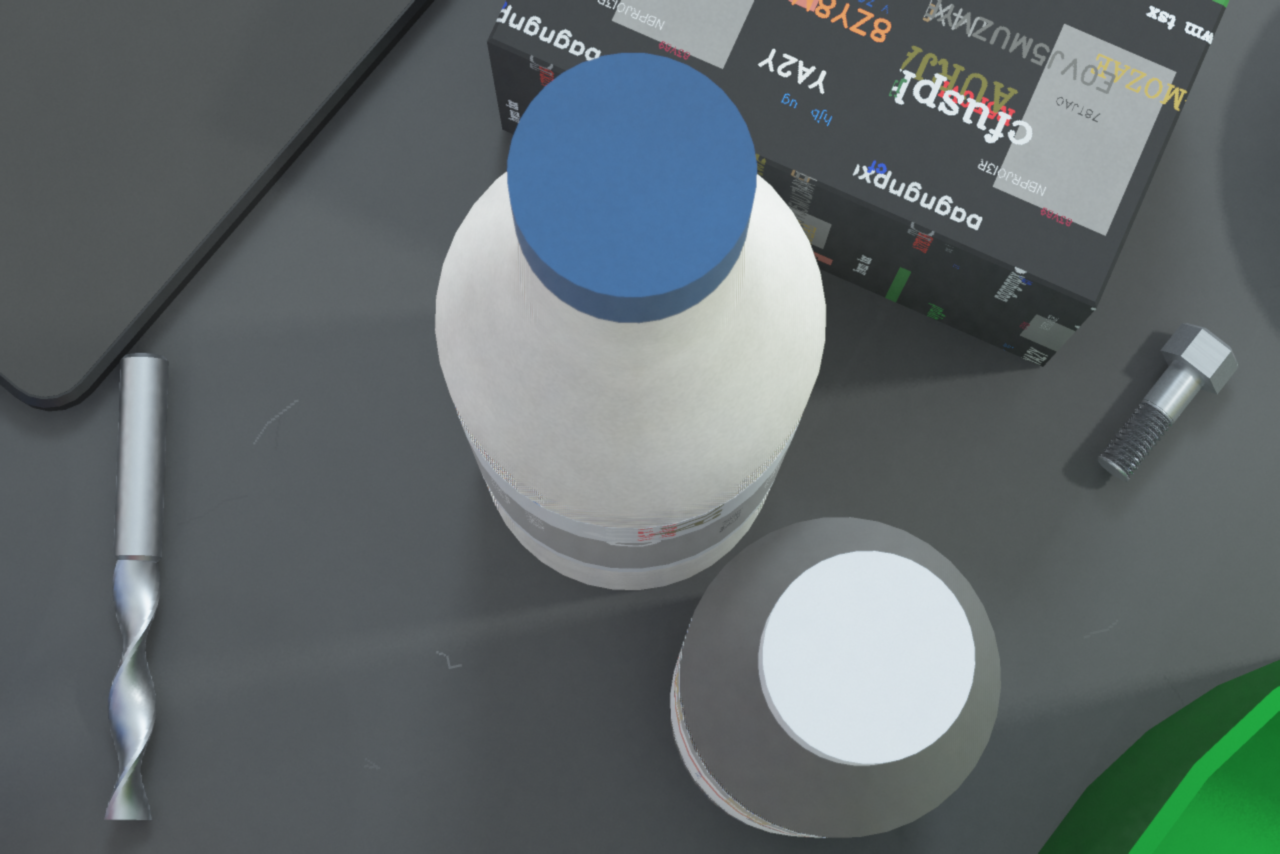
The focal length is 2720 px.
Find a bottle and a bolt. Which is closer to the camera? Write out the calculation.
Bottle: pixel (835, 681), depth: about 38.4 cm
Bolt: pixel (1170, 395), depth: about 54.6 cm
Compare the depths: 38.4 < 54.6
Closer to the camera: bottle
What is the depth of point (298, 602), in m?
0.549
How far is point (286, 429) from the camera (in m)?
0.554
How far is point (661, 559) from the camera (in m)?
0.492
